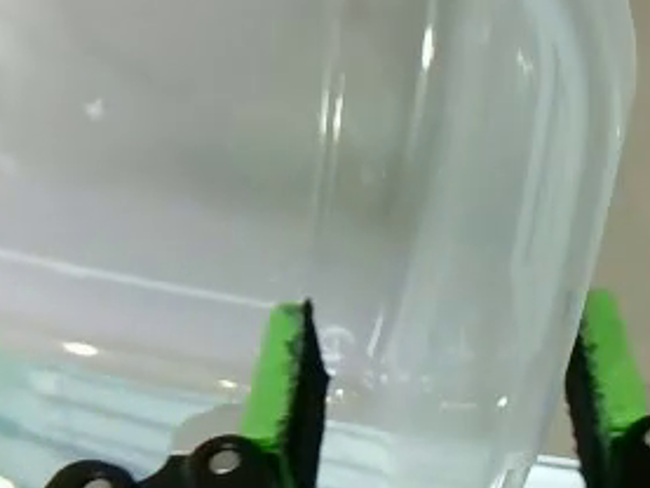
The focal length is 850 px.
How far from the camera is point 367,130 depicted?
0.200 m

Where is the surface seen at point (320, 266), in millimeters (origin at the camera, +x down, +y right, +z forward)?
(6, -1, 228)

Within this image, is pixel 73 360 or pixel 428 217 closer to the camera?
pixel 428 217

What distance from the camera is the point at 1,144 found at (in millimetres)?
226

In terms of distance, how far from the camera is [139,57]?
0.201m

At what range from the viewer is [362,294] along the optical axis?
0.757 feet

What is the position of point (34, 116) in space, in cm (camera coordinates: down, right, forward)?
(-3.2, -7.8, 21.8)

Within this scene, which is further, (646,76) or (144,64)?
(144,64)

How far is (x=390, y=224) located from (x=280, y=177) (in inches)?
1.19

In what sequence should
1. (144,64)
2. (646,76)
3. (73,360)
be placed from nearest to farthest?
(646,76) → (144,64) → (73,360)

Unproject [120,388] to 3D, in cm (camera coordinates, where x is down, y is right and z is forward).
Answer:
(4.8, -6.7, 27.4)

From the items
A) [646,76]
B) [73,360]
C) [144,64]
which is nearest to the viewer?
[646,76]

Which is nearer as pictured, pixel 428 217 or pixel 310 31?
pixel 310 31

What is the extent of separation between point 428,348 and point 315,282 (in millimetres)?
36

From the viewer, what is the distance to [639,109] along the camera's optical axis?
0.185 m

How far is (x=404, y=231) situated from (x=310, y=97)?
0.140 ft

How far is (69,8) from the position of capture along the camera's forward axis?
197 millimetres

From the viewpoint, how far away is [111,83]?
20.8cm

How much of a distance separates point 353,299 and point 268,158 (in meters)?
0.047

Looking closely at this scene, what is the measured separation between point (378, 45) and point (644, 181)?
0.072 m

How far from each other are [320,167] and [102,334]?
9.8 cm

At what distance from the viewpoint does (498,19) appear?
17.6cm

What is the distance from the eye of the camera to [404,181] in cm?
20.7
